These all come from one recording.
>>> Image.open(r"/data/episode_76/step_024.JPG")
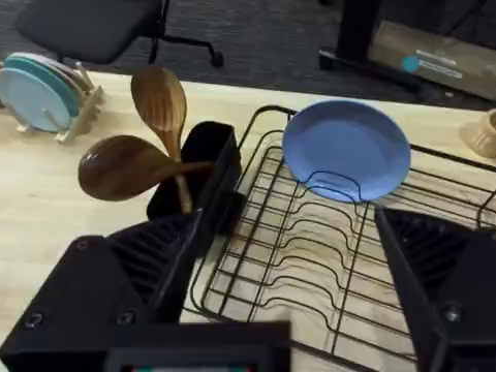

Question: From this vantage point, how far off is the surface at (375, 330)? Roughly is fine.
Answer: 19 inches.

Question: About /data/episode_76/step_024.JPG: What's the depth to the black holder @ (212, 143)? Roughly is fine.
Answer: 21 inches.

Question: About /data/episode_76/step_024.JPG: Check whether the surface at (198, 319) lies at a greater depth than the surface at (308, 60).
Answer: No.

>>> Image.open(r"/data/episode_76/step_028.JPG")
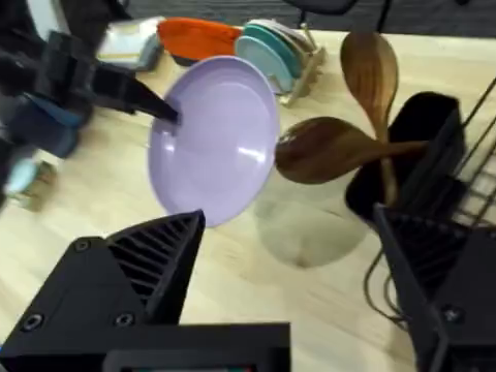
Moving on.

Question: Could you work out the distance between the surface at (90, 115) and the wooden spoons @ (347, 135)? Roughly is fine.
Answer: 31 inches.

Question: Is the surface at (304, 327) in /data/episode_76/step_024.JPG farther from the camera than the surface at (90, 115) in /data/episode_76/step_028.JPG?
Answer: No.

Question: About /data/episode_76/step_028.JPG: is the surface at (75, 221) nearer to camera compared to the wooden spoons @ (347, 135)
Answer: No.

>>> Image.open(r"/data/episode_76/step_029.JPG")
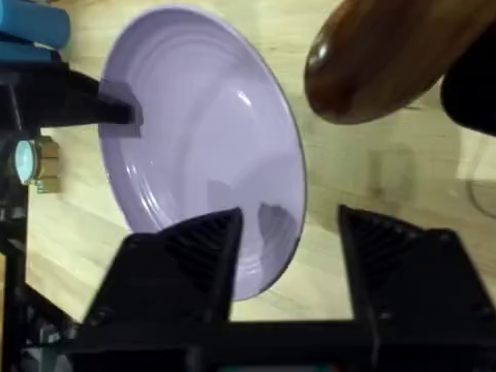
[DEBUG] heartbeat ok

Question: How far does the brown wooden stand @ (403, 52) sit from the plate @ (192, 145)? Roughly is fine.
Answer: 6 inches.

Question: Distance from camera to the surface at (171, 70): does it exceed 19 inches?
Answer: No.

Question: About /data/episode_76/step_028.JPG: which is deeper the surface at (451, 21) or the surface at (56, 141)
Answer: The surface at (451, 21).

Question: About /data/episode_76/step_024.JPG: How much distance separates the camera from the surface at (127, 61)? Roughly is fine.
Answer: 79 inches.

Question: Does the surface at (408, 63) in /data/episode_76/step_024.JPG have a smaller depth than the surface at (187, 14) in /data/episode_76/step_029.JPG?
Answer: No.

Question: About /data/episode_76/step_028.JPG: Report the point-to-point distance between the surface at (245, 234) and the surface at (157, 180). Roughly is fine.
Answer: 8 inches.

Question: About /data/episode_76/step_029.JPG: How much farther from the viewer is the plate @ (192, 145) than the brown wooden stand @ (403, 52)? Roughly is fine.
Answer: 4 inches.

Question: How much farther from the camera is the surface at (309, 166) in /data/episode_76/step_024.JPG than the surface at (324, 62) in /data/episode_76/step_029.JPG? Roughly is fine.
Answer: 17 inches.

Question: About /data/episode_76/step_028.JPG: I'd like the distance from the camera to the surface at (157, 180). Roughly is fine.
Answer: 17 inches.

